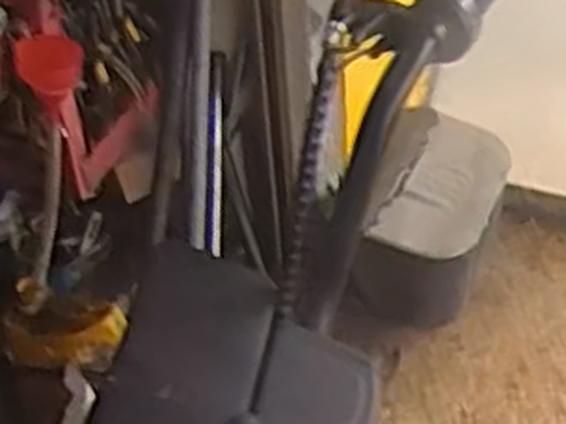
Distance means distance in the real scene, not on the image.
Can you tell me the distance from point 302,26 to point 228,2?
0.387ft

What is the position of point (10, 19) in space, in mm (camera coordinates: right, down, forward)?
(-339, -242, 1365)

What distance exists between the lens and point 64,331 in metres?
1.508

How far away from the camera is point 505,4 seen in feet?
6.985

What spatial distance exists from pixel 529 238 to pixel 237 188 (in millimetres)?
531

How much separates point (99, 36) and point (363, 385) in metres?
0.980

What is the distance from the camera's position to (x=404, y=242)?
1.679 m

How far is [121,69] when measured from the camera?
5.022 feet

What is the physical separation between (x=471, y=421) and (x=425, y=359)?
13.7 cm

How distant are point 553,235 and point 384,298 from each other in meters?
0.370

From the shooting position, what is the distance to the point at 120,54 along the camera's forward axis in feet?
5.043

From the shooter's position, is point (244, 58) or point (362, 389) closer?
point (362, 389)

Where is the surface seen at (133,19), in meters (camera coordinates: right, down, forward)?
(-0.212, -0.275, 1.531)

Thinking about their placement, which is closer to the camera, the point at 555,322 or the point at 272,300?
the point at 272,300

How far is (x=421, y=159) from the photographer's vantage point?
5.875 ft

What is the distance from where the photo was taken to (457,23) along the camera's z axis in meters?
0.660

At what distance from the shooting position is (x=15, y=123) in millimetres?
1470

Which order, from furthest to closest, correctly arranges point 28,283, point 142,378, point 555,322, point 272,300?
point 555,322 > point 28,283 > point 272,300 > point 142,378

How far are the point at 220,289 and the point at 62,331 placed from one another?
35.39 inches

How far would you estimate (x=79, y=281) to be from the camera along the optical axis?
1.689 m

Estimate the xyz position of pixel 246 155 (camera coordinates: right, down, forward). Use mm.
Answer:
(-59, -95, 1783)

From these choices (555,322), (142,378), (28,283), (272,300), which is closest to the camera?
(142,378)
